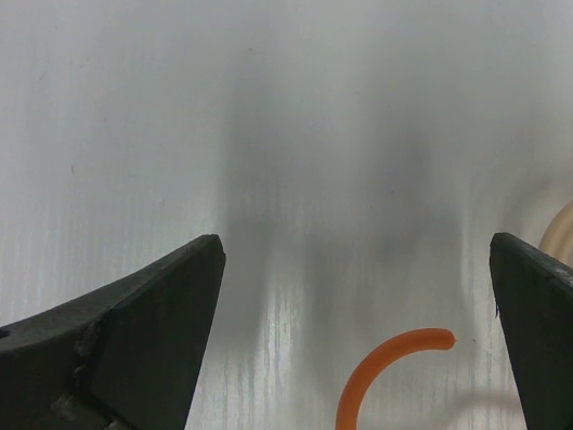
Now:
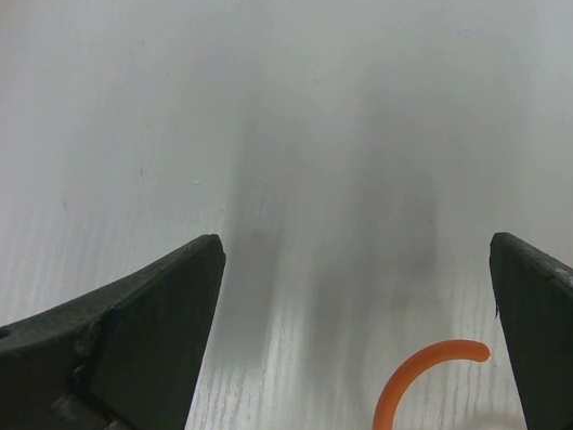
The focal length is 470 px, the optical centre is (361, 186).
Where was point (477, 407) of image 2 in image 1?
[458, 387]
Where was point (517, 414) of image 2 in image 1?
[502, 390]
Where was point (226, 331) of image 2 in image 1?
hidden
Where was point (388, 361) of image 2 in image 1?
[354, 352]
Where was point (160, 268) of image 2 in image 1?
on the gripper
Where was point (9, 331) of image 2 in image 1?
on the gripper
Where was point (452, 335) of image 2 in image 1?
[420, 315]
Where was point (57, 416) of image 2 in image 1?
on the gripper
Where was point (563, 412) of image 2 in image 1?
on the gripper
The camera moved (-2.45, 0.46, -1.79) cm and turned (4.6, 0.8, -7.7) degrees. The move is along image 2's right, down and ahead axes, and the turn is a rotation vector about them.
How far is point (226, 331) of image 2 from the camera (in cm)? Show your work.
In image 1: hidden, so can't triangulate
Depth by eye: about 18.3 cm
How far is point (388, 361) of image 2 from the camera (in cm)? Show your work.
In image 1: (354, 352)
Lens distortion: small
Corrected for the turn = (354, 352) rotated by (-4.6, -0.8, 7.7) degrees = (322, 393)
Parallax in x = 322 - 388 = -66 px
Pixels from centre = 322 - 361 = -39 px
Depth = (focal length * move right - pixels from centre * move ahead) / parallax = (470 * (-2.45) - (-39) * (-1.79)) / (-66) = (-1151.5 - 69.81) / (-66) = -1221.31 / (-66) = 18.5 cm
